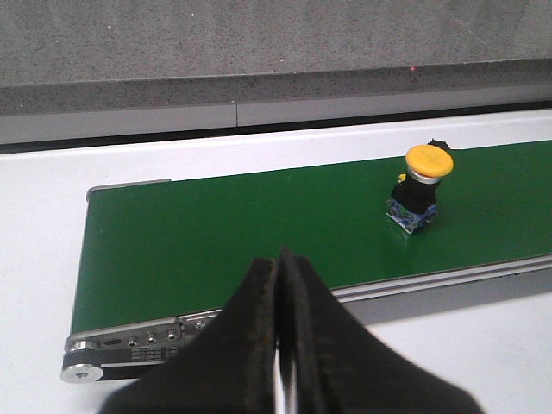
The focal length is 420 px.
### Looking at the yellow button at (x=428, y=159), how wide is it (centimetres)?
3.7 cm

